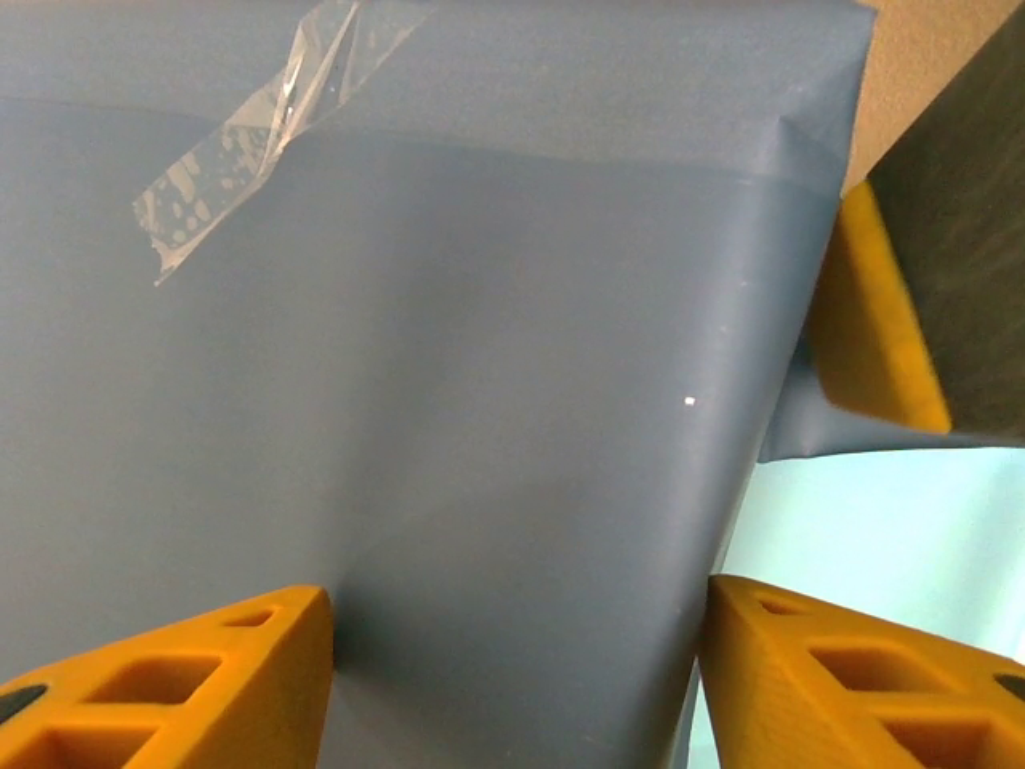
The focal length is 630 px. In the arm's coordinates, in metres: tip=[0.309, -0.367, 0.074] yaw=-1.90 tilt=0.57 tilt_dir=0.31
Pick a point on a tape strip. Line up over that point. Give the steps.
Tape strip: at (343, 40)
Going straight down, the gripper lands at: (511, 608)
Error right in the picture: about -0.022 m
Error up in the picture: about 0.083 m
Picture right, in the arm's axes = (cos(yaw), sin(yaw)) = (cos(-1.90), sin(-1.90)) = (-0.323, -0.946)
Picture up, in the arm's axes = (-sin(yaw), cos(yaw)) = (0.946, -0.323)
Move = error right * picture right + error up * picture up = -0.022 * (-0.323, -0.946) + 0.083 * (0.946, -0.323) = (0.086, -0.006) m
New position = tip + move = (0.309, -0.367) + (0.086, -0.006) = (0.395, -0.373) m
Distance to move = sqrt(0.086^2 + (-0.006)^2) = 0.086 m
Lined up already (within 0.02 m)? 0.086 >= 0.02, so no
